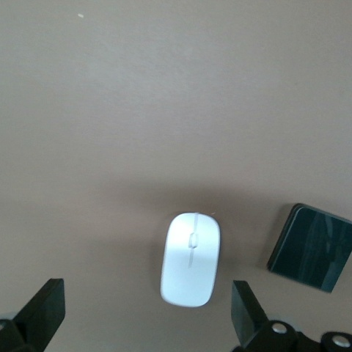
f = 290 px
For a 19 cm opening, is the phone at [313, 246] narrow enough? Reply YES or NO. YES.
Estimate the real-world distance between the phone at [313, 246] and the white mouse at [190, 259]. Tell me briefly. approx 13.6 cm
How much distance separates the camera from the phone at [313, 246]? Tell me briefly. I'd estimate 31.0 cm.
